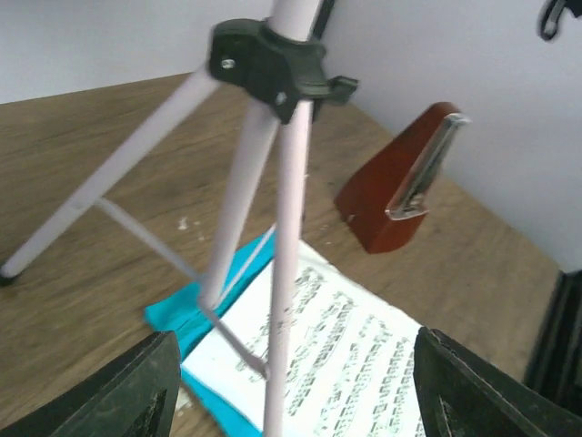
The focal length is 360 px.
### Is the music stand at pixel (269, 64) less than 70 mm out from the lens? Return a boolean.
false

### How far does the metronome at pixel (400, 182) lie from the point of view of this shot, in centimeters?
44 cm

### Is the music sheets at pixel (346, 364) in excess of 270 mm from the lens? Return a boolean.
true

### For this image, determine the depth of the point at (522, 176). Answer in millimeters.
653 mm

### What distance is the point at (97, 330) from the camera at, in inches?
13 in

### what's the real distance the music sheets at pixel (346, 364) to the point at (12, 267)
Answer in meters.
0.33 m

